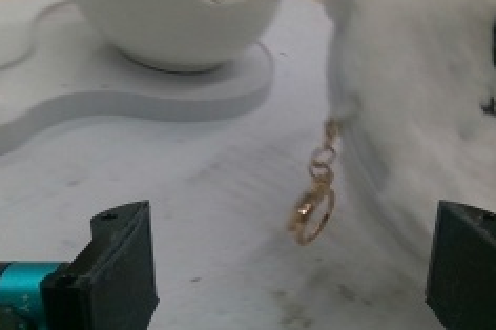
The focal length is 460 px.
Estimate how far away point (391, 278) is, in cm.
22.4
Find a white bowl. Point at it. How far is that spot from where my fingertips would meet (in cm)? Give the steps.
Where the fingertips would meet: pixel (291, 259), depth ≈ 11.4 cm
White bowl: pixel (181, 24), depth ≈ 25.2 cm
Ahead = object depth − fingertip depth = 25.2 − 11.4 = 13.8 cm
Right of the fingertips ≈ -4.9 cm
Down from the fingertips ≈ -12.1 cm
Total distance = √(ahead² + right² + down²) = √(13.8² + (-4.9)² + (-12.1)²) = 19.0 cm
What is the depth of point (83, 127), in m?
0.256
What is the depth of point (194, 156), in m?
0.260
